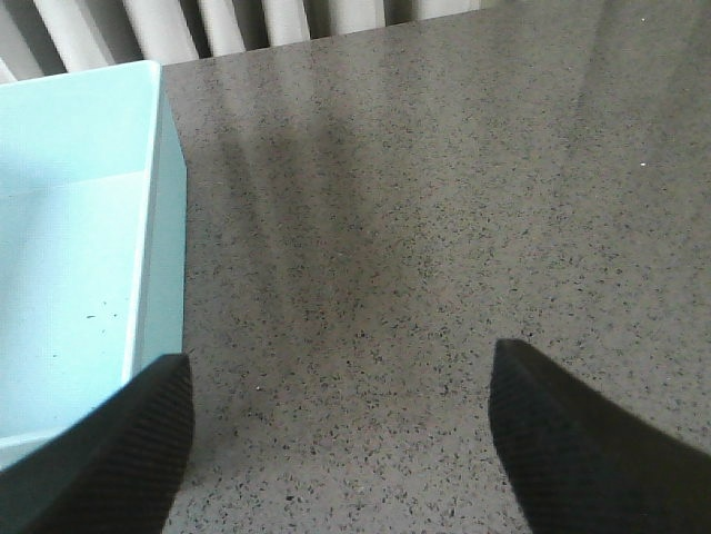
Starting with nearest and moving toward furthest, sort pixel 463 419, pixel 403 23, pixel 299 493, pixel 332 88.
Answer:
pixel 299 493, pixel 463 419, pixel 332 88, pixel 403 23

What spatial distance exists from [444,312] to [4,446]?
0.257 m

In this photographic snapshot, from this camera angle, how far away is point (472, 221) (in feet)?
1.418

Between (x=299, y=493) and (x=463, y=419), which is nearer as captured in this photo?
(x=299, y=493)

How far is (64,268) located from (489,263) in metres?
0.326

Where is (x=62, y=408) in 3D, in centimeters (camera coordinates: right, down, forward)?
(-18.4, 10.4, 34.5)

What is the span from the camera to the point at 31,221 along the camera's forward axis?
469mm

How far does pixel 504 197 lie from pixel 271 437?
26.1 cm

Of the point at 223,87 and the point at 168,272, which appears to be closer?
the point at 168,272

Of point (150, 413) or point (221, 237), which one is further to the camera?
point (221, 237)

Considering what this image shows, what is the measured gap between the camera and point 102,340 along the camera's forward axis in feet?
1.240

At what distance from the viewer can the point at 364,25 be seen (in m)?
0.674

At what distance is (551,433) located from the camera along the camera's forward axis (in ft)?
0.283

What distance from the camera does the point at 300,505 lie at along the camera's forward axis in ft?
0.970

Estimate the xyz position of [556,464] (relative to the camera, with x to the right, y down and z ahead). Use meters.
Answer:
(0.031, 0.034, 0.084)

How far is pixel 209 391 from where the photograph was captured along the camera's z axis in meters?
0.347

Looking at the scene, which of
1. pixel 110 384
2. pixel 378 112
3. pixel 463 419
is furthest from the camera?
pixel 378 112

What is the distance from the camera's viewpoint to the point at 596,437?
0.247ft

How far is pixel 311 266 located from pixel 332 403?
114 mm

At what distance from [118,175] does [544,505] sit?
1.622 ft

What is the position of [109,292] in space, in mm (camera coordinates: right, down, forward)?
(-183, 37, 407)

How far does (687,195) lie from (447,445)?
29.0 cm

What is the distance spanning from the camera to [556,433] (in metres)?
0.085
